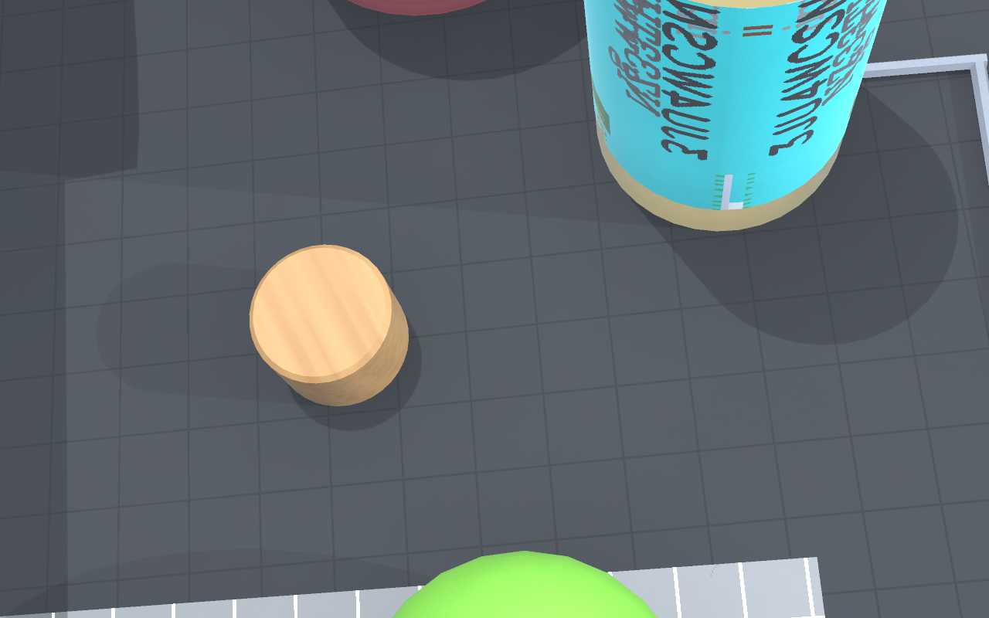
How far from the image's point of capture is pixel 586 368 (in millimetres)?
339

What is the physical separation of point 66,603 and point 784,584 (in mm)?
178

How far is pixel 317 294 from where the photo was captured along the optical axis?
0.325 meters

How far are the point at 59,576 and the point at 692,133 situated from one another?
0.192m

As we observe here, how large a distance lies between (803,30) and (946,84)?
0.388 feet

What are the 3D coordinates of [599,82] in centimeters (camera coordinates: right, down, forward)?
(2.4, -5.3, 31.1)

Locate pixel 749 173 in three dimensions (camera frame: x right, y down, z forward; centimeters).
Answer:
(5.9, -3.1, 31.0)

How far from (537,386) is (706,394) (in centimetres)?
4.2

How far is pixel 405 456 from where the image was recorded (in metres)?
0.337

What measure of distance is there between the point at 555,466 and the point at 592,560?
0.025m

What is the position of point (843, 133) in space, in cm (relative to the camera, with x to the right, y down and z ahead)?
(8.6, -4.3, 33.0)

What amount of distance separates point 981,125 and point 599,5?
0.127 meters

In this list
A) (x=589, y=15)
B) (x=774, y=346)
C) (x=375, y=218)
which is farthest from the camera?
(x=375, y=218)

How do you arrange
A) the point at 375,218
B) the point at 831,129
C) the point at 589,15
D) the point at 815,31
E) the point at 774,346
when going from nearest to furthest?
the point at 815,31
the point at 589,15
the point at 831,129
the point at 774,346
the point at 375,218

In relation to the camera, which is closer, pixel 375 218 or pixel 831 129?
pixel 831 129

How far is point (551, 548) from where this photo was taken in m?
0.326

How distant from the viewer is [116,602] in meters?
0.335

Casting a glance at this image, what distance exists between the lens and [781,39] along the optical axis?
0.251 meters

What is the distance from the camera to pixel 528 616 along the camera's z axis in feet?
0.857

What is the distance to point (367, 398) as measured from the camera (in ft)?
1.120

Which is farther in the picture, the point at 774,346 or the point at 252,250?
the point at 252,250

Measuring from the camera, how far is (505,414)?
1.108 feet
